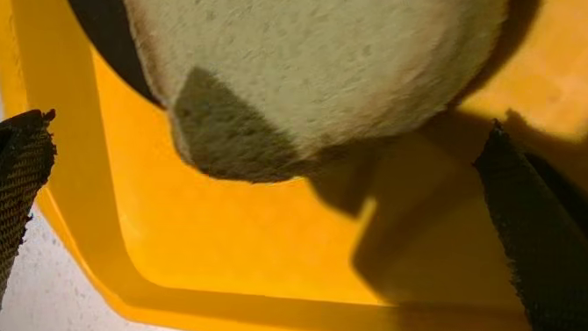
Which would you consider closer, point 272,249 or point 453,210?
point 453,210

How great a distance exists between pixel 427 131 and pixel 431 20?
0.046 m

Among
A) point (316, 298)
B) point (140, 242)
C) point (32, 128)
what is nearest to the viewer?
point (32, 128)

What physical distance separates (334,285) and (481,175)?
0.194 feet

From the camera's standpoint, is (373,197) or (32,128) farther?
(373,197)

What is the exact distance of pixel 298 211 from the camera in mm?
179

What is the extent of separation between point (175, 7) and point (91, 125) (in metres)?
0.106

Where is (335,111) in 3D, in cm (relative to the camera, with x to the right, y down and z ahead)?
(0.8, -1.1, 12.1)

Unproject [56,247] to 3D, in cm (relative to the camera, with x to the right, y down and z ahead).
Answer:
(-12.3, 4.2, 27.8)

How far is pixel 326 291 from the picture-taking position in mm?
177

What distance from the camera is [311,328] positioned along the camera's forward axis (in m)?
0.166

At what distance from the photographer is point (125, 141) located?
0.234 metres

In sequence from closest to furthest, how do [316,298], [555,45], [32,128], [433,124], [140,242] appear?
[32,128] → [555,45] → [433,124] → [316,298] → [140,242]

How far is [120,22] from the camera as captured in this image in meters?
0.190

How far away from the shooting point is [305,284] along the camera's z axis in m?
0.181

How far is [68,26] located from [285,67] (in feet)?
0.488

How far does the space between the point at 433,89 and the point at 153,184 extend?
5.53 inches

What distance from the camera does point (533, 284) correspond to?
106 mm

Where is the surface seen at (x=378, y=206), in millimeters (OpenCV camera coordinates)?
(22, 11, 161)

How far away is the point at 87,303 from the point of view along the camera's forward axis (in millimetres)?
266

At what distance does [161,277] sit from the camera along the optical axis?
0.752 feet

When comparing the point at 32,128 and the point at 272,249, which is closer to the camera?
the point at 32,128

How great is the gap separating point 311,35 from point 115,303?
0.155 metres
